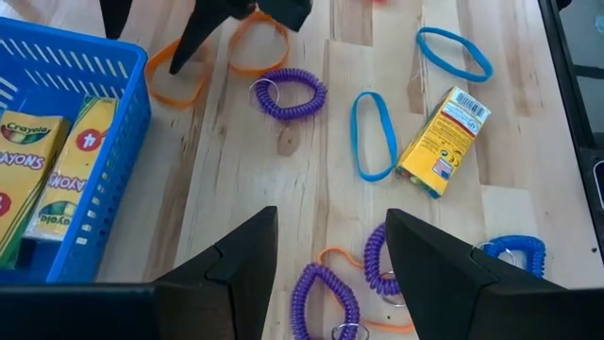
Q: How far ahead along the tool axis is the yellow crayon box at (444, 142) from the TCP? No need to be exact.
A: about 13 centimetres
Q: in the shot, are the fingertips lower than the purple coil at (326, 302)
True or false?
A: false
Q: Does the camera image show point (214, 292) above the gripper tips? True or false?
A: false
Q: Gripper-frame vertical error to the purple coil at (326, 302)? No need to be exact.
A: down 9 centimetres
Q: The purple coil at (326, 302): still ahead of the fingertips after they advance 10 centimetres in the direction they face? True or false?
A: false
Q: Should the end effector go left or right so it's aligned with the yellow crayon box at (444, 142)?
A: right
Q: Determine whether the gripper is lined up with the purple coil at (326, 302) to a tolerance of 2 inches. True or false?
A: false
